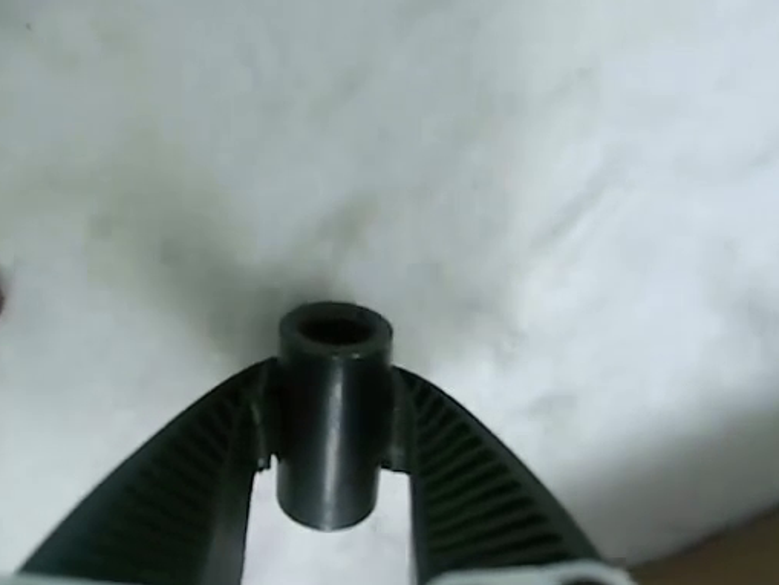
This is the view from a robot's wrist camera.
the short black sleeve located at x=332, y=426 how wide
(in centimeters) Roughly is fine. 2 centimeters.
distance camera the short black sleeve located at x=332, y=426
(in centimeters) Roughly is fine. 11 centimeters.
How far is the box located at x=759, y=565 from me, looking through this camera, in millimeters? 124 millimeters.
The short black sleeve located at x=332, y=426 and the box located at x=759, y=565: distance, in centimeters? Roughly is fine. 8 centimeters.
